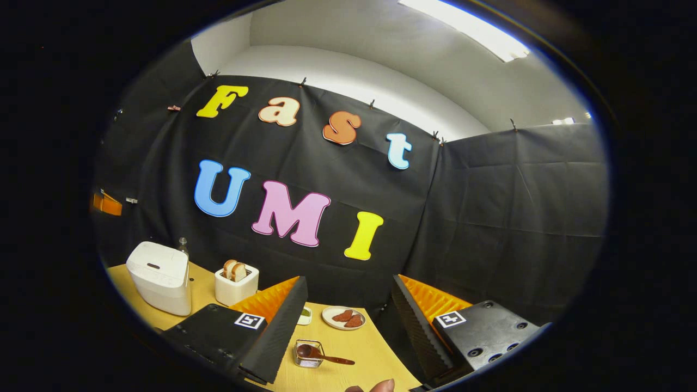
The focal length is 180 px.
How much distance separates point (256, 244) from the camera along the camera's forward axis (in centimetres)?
77.7

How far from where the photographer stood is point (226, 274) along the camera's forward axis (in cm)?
47.0

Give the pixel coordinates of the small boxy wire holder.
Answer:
(308, 354)

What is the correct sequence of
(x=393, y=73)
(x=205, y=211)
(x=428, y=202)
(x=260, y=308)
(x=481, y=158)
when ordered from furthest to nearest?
(x=393, y=73) → (x=428, y=202) → (x=481, y=158) → (x=205, y=211) → (x=260, y=308)

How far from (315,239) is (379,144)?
77.0cm

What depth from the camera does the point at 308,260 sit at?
842 millimetres

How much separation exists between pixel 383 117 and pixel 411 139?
0.923 feet

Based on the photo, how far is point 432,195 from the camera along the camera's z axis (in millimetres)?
1080

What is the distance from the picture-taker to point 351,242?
35.95 inches

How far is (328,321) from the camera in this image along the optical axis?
21.55 inches

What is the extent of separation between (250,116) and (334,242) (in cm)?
95.7

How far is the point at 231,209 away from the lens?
751 millimetres

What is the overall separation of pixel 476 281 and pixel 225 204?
51.63 inches

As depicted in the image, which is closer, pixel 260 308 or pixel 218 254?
pixel 260 308

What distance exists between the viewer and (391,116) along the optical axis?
1176mm

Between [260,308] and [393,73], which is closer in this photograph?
[260,308]

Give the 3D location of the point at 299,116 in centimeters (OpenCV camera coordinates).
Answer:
(-29.5, -56.2, 89.0)

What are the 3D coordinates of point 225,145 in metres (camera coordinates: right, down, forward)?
(-0.696, -0.344, 0.743)
